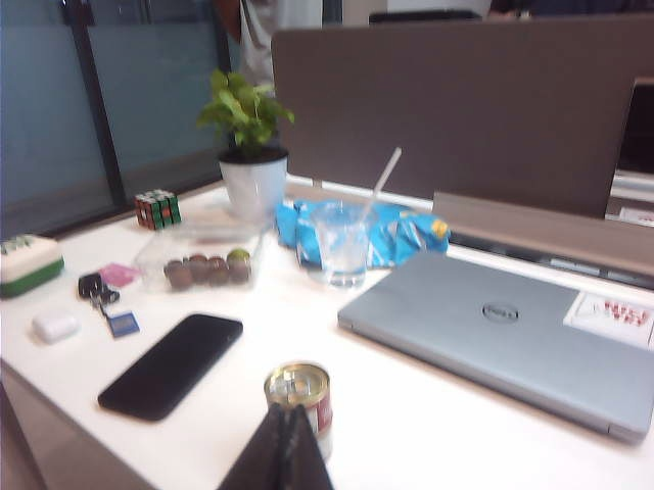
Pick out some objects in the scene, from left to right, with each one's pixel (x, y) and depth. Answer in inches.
green and white box: [28, 261]; 26.5 in
white earbud case: [51, 327]; 22.2 in
key with blue tag: [125, 324]; 23.3 in
Rubik's cube: [154, 209]; 34.6 in
black smartphone: [157, 382]; 18.9 in
clear plastic fruit container: [194, 256]; 28.3 in
green potted plant: [253, 172]; 33.2 in
small tin can: [290, 385]; 15.0 in
clear glass cup: [341, 230]; 23.8 in
white drinking straw: [394, 157]; 23.9 in
blue snack bag: [399, 232]; 29.4 in
silver Dell laptop: [507, 333]; 20.4 in

